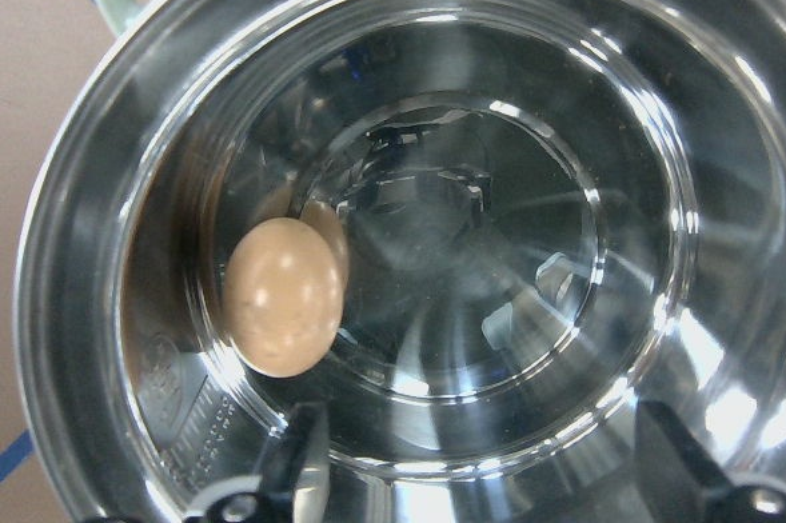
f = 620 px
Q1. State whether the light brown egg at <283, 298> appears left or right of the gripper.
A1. left

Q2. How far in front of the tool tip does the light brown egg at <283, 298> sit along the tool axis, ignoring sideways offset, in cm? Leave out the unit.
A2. 7.0

